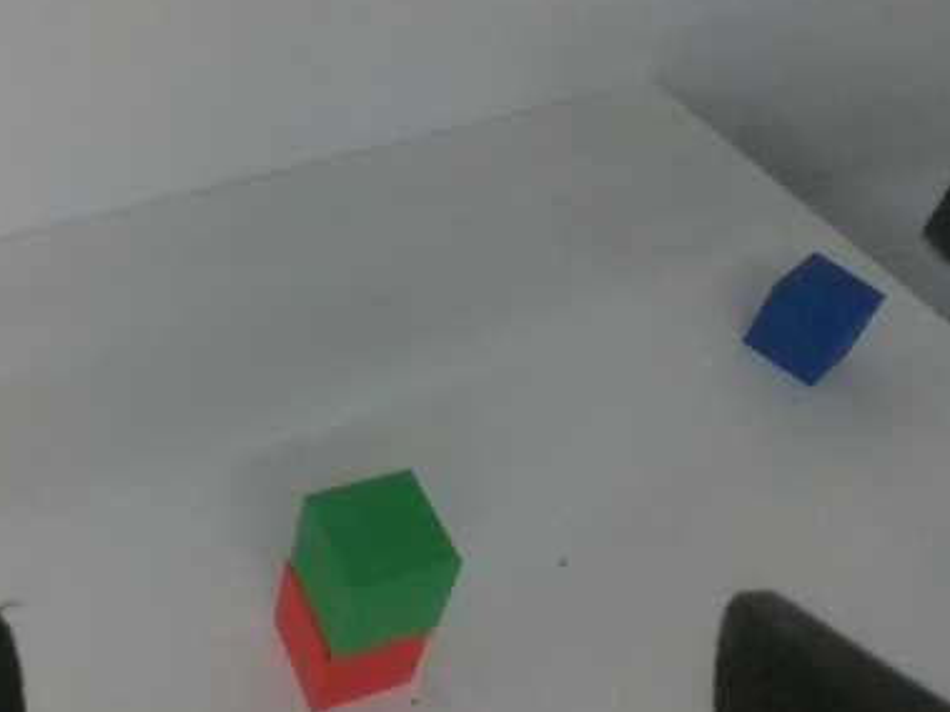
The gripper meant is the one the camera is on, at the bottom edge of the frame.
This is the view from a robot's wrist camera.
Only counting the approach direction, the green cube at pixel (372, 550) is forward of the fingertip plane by 0.302 metres.
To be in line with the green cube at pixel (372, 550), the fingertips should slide 0.013 metres right.
